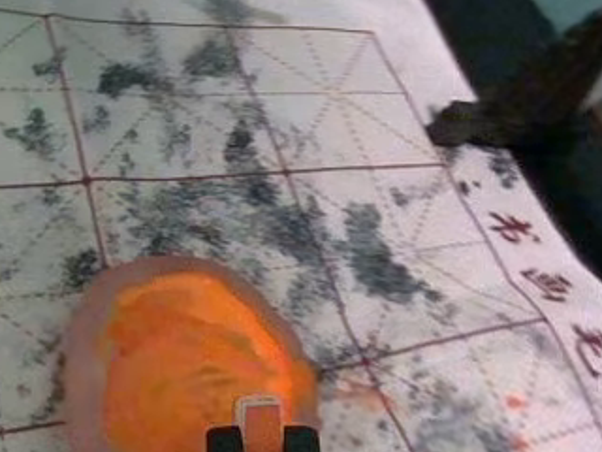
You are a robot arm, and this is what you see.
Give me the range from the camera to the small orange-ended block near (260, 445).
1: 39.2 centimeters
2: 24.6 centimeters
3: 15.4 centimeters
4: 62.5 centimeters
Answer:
3
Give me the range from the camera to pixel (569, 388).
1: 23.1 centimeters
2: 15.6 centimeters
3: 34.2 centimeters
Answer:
3
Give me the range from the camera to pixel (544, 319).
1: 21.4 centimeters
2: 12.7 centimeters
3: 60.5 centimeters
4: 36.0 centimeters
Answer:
4
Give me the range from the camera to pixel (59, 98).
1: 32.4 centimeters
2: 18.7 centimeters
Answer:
1
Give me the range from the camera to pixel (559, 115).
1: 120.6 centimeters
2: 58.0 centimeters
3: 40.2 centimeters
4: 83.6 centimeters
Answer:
3
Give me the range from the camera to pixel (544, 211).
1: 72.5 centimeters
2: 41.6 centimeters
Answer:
2
